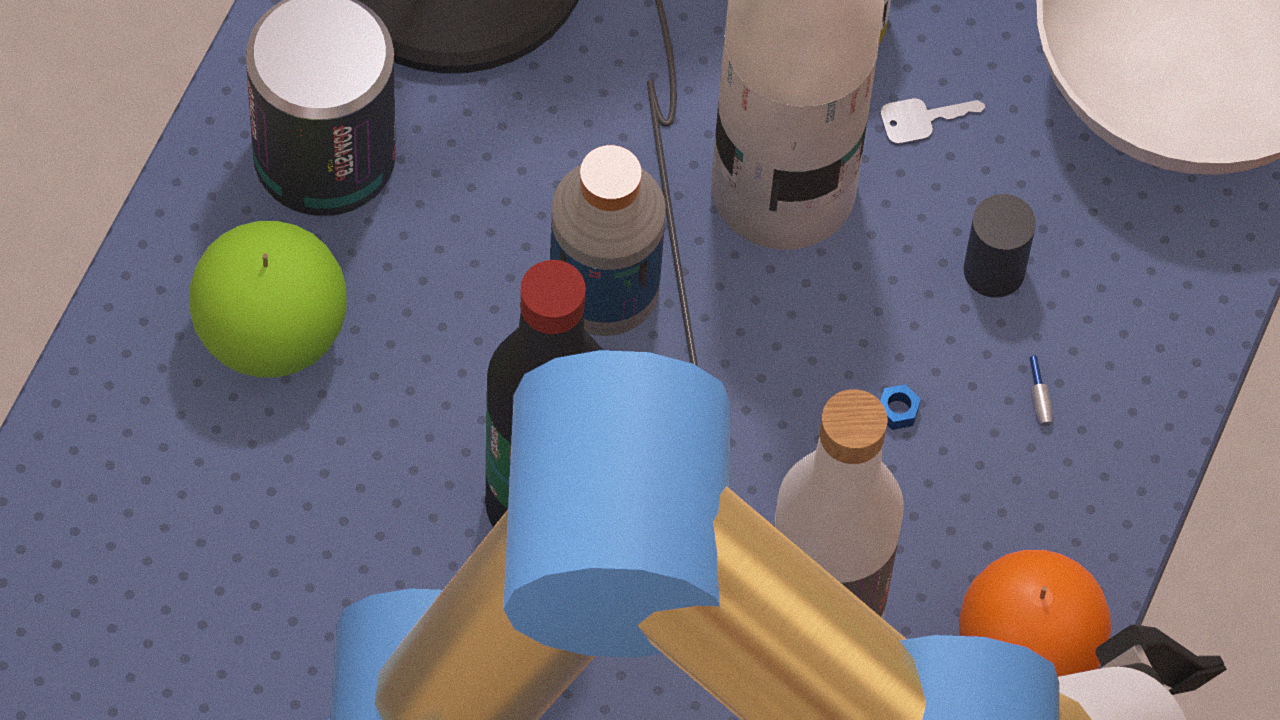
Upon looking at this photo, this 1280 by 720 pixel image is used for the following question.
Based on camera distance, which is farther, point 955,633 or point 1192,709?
point 1192,709

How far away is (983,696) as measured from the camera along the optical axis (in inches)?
83.10

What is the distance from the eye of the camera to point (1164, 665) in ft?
7.575

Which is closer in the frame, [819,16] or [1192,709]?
[819,16]

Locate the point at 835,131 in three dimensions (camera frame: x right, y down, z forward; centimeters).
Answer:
(9.7, -11.4, 249.8)

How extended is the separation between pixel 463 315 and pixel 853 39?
0.904 ft

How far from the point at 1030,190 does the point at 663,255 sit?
0.643ft

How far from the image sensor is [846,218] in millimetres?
2607

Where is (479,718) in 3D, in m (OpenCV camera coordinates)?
(-0.072, 0.161, 2.258)

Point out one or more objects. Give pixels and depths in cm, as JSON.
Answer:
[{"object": "cylinder", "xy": [999, 245], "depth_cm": 254.5}]

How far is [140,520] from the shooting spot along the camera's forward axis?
2.518m

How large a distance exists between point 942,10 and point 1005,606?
0.380 m

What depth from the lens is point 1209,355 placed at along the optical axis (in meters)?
2.580

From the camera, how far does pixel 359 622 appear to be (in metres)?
2.349

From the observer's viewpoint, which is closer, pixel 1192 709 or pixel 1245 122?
pixel 1245 122

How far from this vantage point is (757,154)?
2520mm

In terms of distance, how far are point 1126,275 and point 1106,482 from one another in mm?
120

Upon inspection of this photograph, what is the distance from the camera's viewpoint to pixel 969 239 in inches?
101.09
